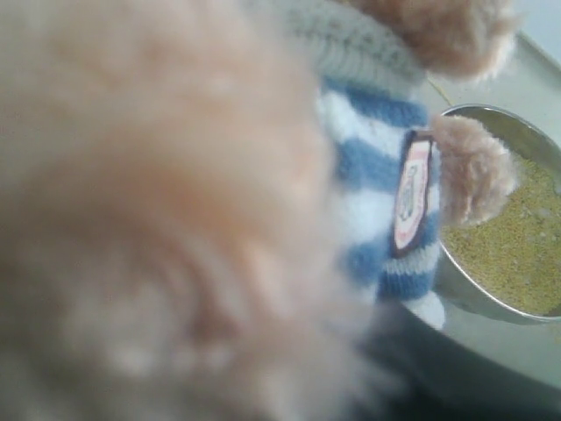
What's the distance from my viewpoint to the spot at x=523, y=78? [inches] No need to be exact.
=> The z-distance from the camera to the spot at x=523, y=78 is 17 in.
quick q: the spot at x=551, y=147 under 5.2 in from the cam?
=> No.
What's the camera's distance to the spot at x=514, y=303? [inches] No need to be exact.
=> The z-distance from the camera to the spot at x=514, y=303 is 10 in.
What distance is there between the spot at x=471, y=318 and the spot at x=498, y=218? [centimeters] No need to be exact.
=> The actual distance between the spot at x=471, y=318 and the spot at x=498, y=218 is close to 7 cm.
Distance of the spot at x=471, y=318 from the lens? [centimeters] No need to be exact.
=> The range from the camera to the spot at x=471, y=318 is 29 cm.
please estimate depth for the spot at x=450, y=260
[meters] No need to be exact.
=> The camera sees the spot at x=450, y=260 at a depth of 0.22 m.
